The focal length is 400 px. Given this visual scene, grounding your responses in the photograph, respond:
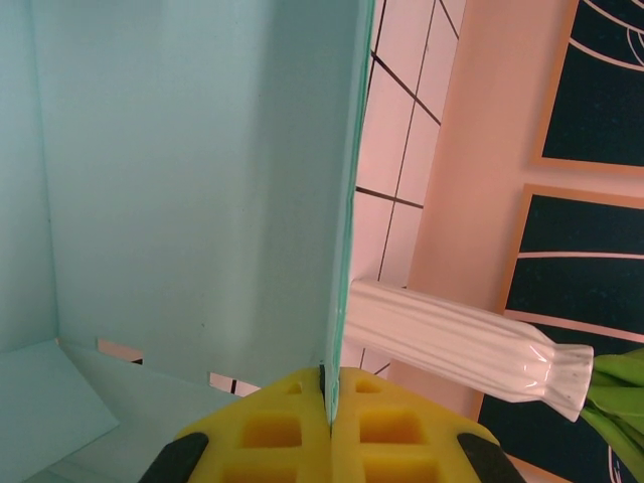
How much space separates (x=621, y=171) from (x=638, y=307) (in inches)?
5.66

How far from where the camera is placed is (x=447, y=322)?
11.72 inches

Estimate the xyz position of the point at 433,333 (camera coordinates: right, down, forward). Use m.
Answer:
(0.084, 0.066, 0.298)

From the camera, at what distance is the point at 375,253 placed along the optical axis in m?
0.382

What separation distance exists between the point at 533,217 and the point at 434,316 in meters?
0.237

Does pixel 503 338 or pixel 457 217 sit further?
pixel 457 217

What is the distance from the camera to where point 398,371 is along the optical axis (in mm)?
532

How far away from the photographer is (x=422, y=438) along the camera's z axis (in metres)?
0.064

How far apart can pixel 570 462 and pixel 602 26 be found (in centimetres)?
48.1

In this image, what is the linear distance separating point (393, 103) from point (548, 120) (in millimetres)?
222

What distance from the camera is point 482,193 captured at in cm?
48.2

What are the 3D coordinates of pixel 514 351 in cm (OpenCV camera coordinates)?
(13.3, 7.3, 27.2)

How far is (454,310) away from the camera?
30.4 cm

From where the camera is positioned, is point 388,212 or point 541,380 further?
point 388,212

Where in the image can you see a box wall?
(192, 181)

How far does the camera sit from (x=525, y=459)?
0.465m

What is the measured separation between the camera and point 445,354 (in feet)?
0.959

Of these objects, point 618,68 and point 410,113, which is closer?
point 410,113
